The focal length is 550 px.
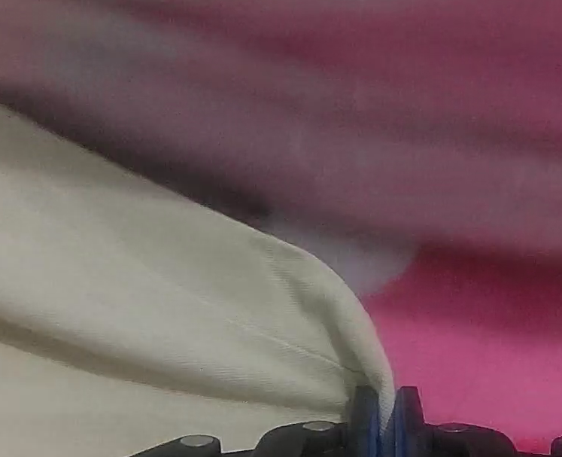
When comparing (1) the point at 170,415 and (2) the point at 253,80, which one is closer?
(1) the point at 170,415

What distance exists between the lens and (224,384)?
0.152 m

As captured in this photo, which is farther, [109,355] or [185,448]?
[109,355]

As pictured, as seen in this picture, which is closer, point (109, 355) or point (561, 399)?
point (109, 355)

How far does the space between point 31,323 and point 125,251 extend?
0.035 metres

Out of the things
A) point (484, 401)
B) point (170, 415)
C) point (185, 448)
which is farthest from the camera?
point (484, 401)

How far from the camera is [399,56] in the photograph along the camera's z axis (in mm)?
169

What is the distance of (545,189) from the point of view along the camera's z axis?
0.201 m

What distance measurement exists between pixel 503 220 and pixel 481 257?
2.1 cm

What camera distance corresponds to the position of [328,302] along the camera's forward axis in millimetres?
163

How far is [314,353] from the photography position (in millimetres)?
160

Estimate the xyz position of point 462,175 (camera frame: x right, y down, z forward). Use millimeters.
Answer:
(67, -20, 203)

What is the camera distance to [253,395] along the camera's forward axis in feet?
0.503

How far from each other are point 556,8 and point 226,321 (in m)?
0.133

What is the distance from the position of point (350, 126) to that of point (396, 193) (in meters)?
0.035

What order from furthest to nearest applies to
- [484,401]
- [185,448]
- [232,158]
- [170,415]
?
[232,158]
[484,401]
[170,415]
[185,448]

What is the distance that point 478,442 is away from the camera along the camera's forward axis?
91 mm

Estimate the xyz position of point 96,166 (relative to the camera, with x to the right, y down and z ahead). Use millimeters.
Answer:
(-58, -19, 169)

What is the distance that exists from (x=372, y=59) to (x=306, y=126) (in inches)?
1.44

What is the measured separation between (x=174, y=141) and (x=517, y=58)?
0.407 feet

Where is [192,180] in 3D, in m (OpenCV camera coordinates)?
(-0.035, -0.019, 0.220)

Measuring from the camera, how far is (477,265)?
0.223 metres

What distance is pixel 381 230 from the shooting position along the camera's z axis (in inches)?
8.77
